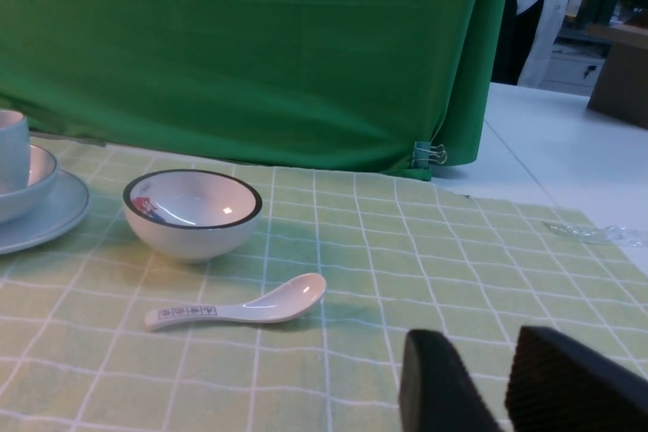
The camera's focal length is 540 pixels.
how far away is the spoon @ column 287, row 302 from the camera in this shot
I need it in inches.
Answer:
14.9in
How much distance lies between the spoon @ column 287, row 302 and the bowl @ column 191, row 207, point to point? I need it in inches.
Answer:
5.2in
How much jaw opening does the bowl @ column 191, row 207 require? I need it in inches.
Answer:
3.9in
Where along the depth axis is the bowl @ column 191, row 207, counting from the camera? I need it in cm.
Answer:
46.0cm
